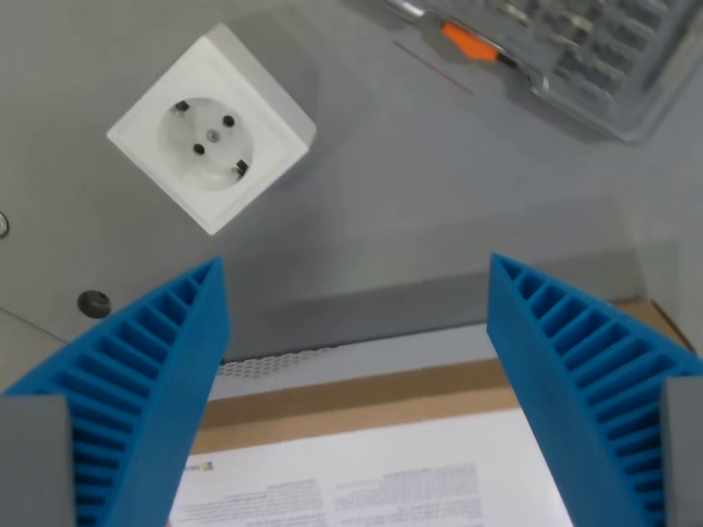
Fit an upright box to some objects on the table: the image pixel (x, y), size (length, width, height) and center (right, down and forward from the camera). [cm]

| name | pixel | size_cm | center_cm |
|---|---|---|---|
| white power socket | [216, 130] | [6.2, 6.0, 5.1] | [-5.8, -6.1, 29.9] |

